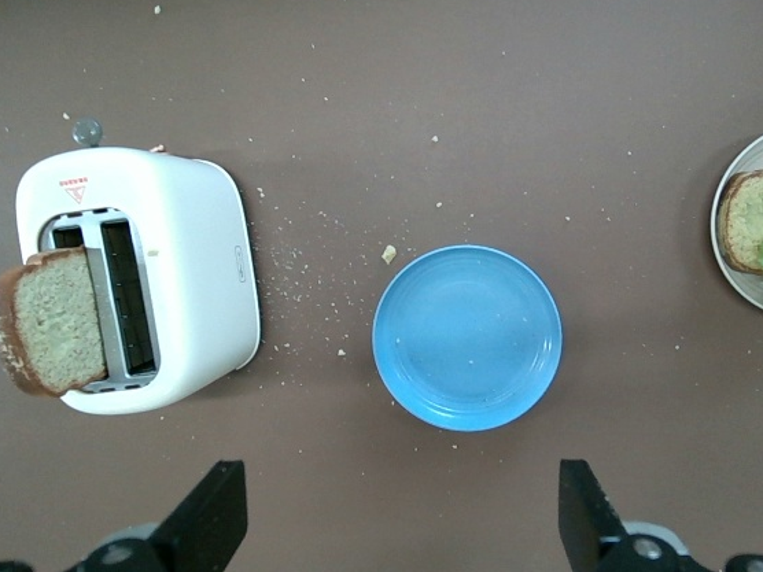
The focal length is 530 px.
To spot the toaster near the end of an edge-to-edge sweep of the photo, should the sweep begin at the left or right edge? right
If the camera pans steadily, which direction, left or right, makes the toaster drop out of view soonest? right
